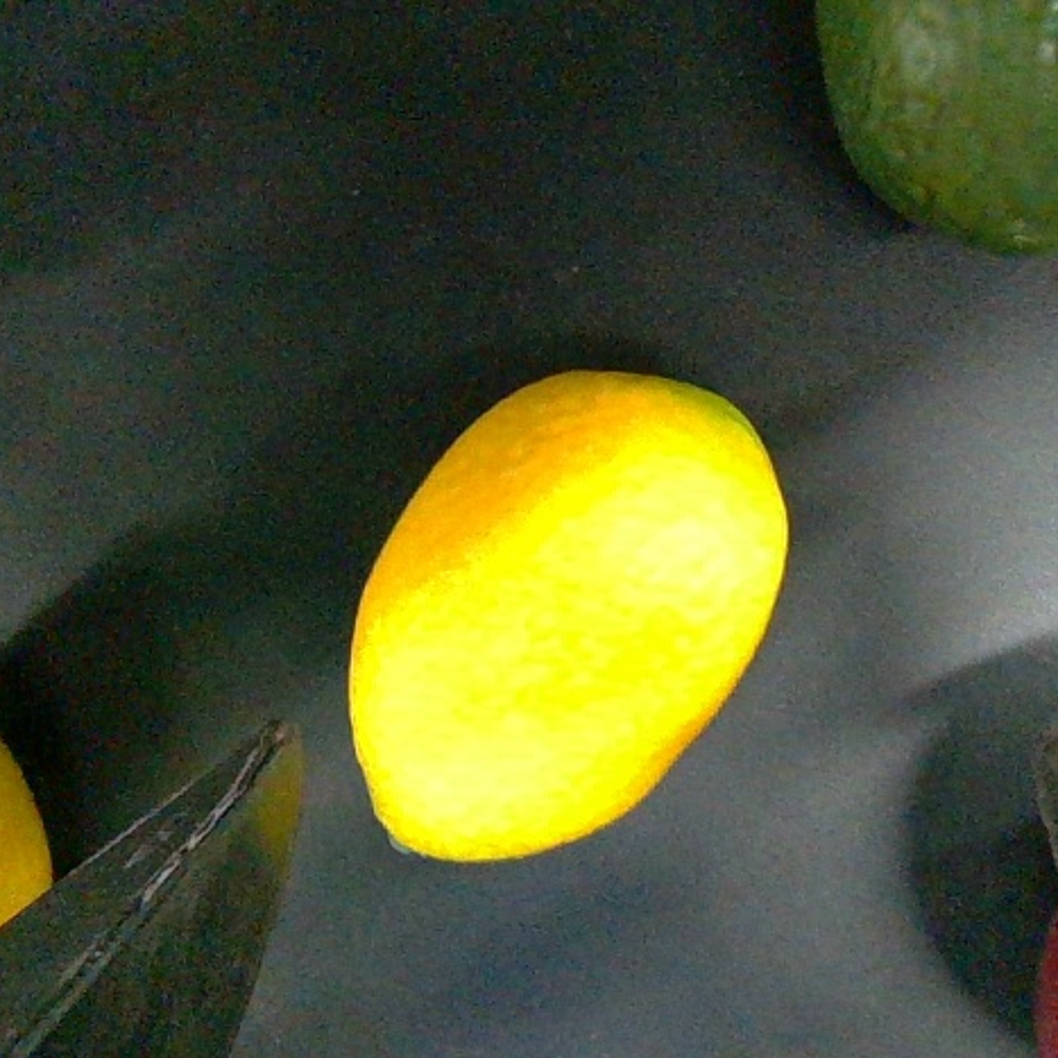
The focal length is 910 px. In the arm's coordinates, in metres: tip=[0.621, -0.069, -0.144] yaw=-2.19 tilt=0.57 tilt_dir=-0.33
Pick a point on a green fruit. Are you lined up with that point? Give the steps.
Green fruit: at (1045, 103)
Spot straight below the gripper: (677, 723)
Offset right in the image ~ 0.043 m
Offset up in the image ~ 0.077 m
Image right, in the arm's axes = (cos(yaw), sin(yaw)) = (cos(-2.19), sin(-2.19)) = (-0.580, -0.814)
Image up, in the arm's axes = (-sin(yaw), cos(yaw)) = (0.814, -0.580)
Move = offset right * image right + offset up * image up = 0.043 * (-0.580, -0.814) + 0.077 * (0.814, -0.580) = (0.038, -0.080) m
Target = tip + move = (0.621, -0.069) + (0.038, -0.080) = (0.659, -0.149) m
Length of the move = sqrt(0.038**2 + (-0.080)**2) = 0.089 m
Lined up (within 0.02 m)? 0.089 >= 0.02, so no
